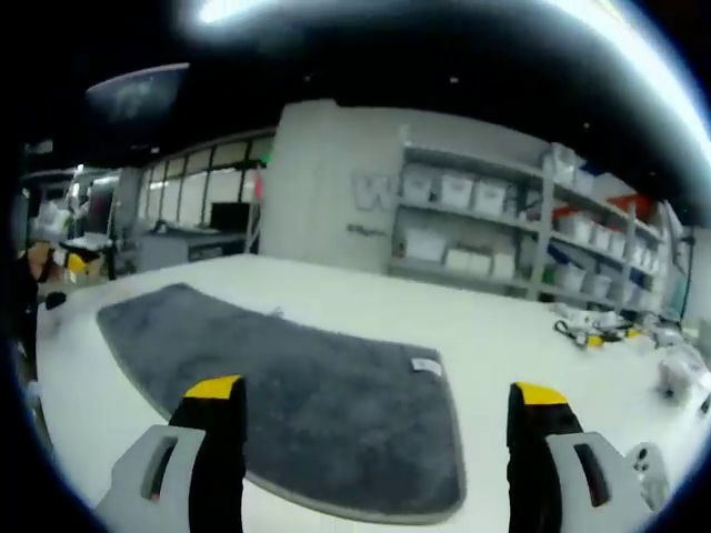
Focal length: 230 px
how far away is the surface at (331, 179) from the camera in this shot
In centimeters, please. 263 cm
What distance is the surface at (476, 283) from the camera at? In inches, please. 98 in
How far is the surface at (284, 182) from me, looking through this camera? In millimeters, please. 2731 mm
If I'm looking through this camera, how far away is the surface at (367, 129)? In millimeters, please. 2476 mm
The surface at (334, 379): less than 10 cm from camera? No
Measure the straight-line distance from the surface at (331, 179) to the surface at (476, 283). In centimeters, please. 209 cm
